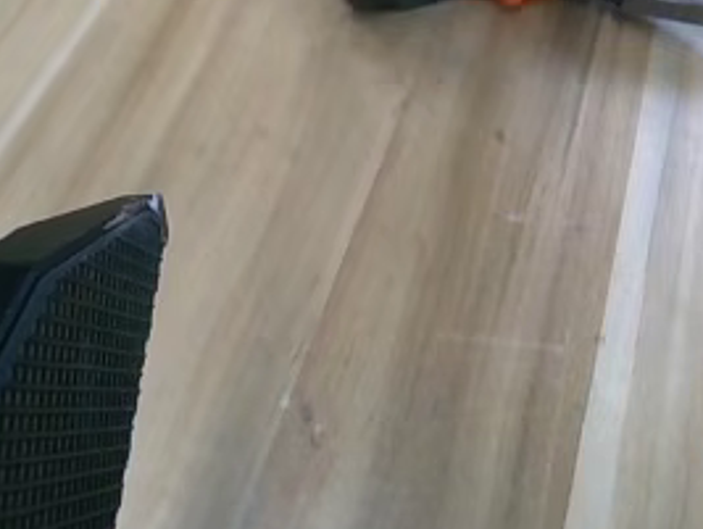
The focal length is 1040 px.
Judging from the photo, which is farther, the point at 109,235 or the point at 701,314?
the point at 701,314

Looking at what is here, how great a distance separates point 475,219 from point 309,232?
0.039m

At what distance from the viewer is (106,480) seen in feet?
0.295

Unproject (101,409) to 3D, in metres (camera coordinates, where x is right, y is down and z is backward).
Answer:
(-0.020, 0.012, -0.089)

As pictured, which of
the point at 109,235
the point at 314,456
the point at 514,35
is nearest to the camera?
the point at 109,235

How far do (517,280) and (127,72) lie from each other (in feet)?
0.352

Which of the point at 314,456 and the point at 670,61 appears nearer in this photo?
the point at 314,456

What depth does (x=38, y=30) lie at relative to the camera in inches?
10.25

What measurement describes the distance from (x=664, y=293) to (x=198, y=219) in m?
0.107

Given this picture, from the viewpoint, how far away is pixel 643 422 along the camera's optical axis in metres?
0.219

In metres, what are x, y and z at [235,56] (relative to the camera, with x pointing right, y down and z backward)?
(-0.029, -0.053, -0.261)

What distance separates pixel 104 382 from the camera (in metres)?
0.090

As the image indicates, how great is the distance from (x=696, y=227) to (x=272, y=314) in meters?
0.103

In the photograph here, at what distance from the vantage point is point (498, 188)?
9.71 inches

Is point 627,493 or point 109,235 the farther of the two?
point 627,493

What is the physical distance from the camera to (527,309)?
230mm

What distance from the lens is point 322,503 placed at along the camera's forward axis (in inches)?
8.08

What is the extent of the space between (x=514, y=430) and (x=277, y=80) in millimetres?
104

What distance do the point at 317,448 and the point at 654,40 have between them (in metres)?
0.147

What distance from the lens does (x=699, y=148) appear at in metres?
0.258

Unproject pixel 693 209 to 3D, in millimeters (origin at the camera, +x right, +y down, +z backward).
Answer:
(83, -13, -248)

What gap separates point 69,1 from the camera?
0.874ft

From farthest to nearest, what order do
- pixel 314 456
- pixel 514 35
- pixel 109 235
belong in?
pixel 514 35 → pixel 314 456 → pixel 109 235
